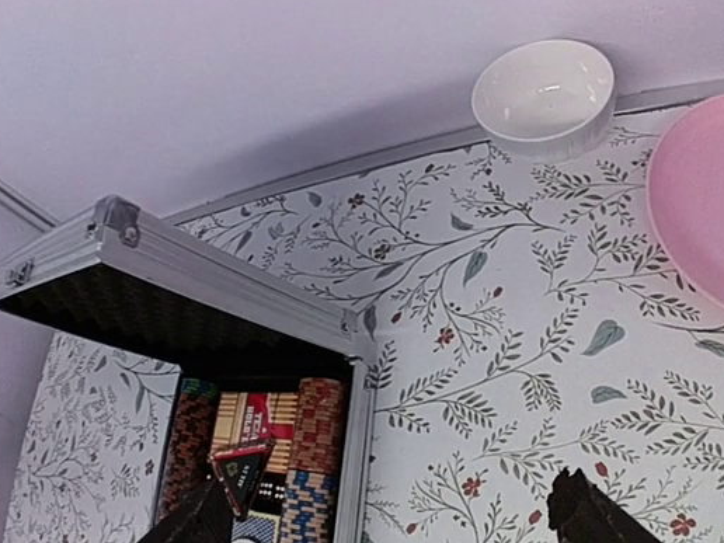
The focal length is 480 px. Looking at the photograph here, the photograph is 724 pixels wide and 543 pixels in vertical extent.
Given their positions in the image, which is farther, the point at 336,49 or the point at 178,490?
the point at 336,49

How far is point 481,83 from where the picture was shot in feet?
1.206

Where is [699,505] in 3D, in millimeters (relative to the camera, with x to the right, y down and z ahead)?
(192, 137, 205)

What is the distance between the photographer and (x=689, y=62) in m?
0.328

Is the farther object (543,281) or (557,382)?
(543,281)

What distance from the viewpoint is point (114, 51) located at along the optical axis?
0.423 metres

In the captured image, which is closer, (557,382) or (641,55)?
(557,382)

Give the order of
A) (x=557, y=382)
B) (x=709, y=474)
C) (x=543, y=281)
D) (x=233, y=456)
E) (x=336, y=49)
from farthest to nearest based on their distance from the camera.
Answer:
(x=336, y=49)
(x=233, y=456)
(x=543, y=281)
(x=557, y=382)
(x=709, y=474)

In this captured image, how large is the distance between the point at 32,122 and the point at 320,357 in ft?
1.756

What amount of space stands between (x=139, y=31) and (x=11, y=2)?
167 mm

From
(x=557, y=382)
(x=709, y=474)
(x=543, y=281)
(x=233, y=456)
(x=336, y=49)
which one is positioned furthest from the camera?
(x=336, y=49)

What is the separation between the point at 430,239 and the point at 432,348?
0.323ft

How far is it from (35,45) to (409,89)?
1.392ft

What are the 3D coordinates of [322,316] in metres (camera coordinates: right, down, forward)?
(-0.026, 0.029, 0.311)

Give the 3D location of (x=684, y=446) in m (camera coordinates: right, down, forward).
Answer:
(0.189, 0.106, 0.226)

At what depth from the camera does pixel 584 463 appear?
0.838ft

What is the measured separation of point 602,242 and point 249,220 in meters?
0.387

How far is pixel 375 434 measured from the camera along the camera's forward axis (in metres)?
0.340

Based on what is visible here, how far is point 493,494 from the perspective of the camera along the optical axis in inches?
10.85

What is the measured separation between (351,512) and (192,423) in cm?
16.9

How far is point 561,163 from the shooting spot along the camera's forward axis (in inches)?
14.41

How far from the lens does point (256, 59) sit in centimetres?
42.2

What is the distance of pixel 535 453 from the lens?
0.901ft
